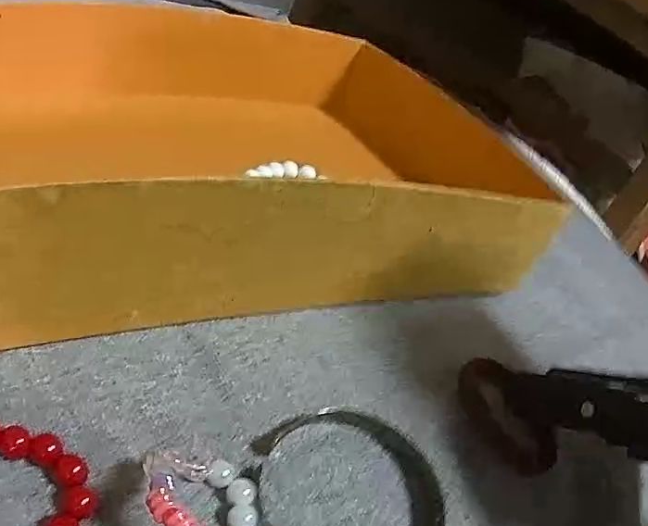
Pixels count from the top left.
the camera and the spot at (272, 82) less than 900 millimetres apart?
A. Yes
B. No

A. Yes

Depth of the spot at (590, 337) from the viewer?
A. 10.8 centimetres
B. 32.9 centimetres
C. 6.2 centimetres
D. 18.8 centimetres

B. 32.9 centimetres

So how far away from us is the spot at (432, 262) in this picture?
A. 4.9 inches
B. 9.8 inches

B. 9.8 inches

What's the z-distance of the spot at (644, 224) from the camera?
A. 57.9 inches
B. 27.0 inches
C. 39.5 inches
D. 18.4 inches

B. 27.0 inches

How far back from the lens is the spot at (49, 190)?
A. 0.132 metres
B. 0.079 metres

A. 0.132 metres

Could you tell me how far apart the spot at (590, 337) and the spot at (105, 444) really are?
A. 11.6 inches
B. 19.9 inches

A. 11.6 inches

